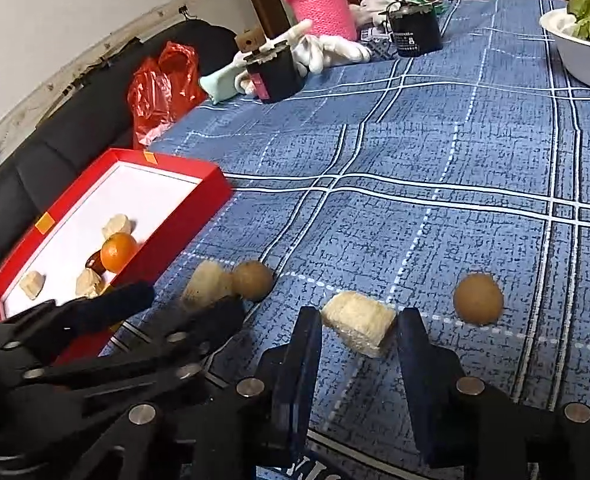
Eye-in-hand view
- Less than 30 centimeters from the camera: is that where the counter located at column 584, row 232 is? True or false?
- true
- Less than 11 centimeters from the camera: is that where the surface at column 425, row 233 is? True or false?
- false
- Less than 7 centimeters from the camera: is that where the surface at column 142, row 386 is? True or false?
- false
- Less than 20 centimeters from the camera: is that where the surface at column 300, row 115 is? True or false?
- false
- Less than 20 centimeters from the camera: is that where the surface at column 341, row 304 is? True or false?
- true
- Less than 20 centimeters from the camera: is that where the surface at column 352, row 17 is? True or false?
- false
